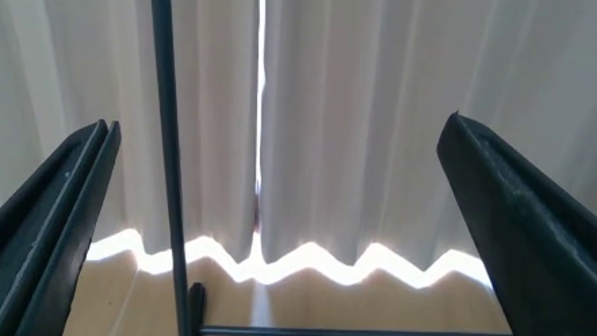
1. What's the distance from my viewpoint to point 252,91? Measure in cm. Answer in JSON.
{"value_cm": 84}
2. Find the depth of point 535,114. Measure in cm. Answer in JSON.
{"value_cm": 87}
3. Nearer to camera: point 76,65, or point 444,308? Answer in JSON.
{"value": "point 76,65"}
4. How far is point 318,77 from where the picture was taken? Measure in cm. Answer in JSON.
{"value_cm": 84}
5. Range to point 354,136? Measure in cm. Answer in JSON.
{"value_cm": 89}
6. the camera and point 92,264 more than 80 cm apart? Answer in JSON.
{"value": true}
